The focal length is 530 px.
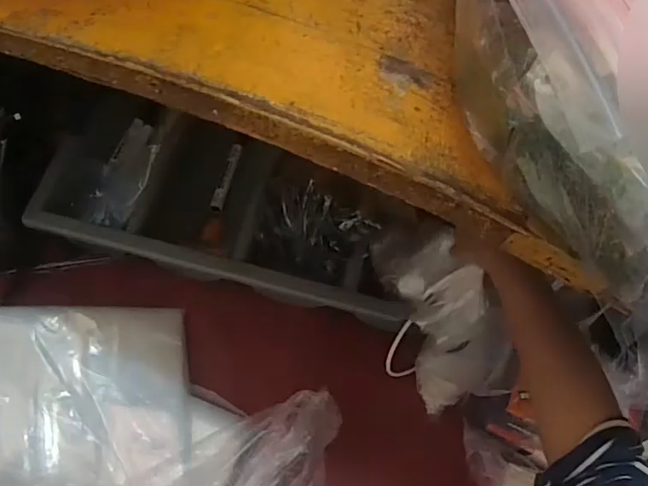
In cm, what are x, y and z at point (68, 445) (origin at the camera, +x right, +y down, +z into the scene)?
(-25.9, 19.9, 45.7)

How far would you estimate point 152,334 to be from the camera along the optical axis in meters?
0.526

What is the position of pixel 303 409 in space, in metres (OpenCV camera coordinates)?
(-0.019, 0.158, 0.483)

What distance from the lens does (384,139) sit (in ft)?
0.640

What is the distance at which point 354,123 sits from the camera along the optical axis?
0.642 feet

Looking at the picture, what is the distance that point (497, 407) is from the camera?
527 mm

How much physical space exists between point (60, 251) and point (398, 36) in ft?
1.644

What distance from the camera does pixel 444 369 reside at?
21.20 inches

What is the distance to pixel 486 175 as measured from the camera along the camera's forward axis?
0.646 ft

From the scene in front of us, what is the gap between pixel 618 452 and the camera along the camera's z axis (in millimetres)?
292

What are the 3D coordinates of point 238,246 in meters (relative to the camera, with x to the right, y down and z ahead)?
(-0.090, 0.003, 0.547)

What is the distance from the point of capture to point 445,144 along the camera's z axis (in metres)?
0.199

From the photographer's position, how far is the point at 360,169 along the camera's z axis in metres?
0.198
